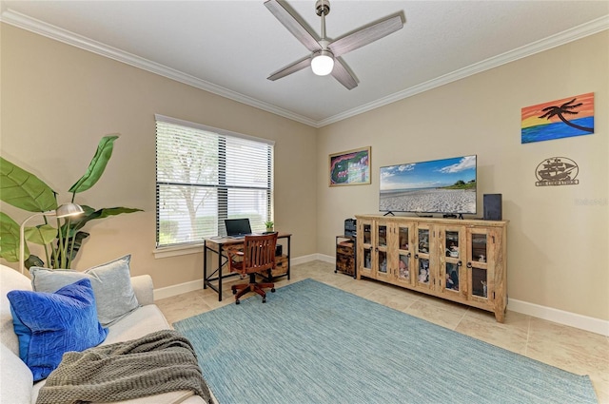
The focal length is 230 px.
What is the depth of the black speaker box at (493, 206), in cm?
251.0
